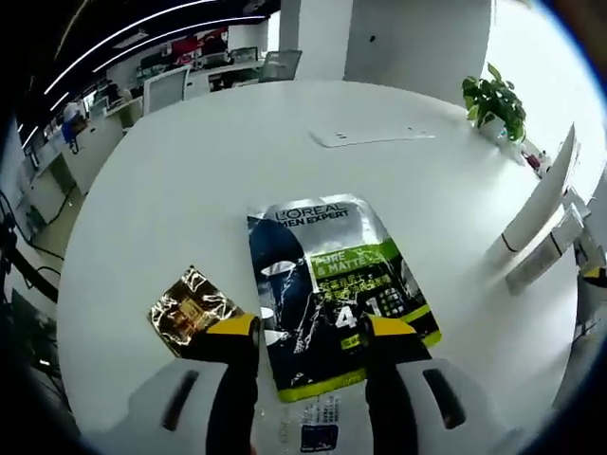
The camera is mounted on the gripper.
Q: From this vantage point, how far off is the spot at (280, 347), in cm?
A: 10.8 centimetres
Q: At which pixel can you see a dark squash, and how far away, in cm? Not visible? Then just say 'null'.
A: null
Q: Locate a white round table with one point. Not visible? Then just say 'null'.
A: (190, 180)
Q: Give a pixel on the small gold sachet, and its distance along the optical axis in cm. Not visible? Then just say 'null'.
A: (190, 308), 11.9 centimetres
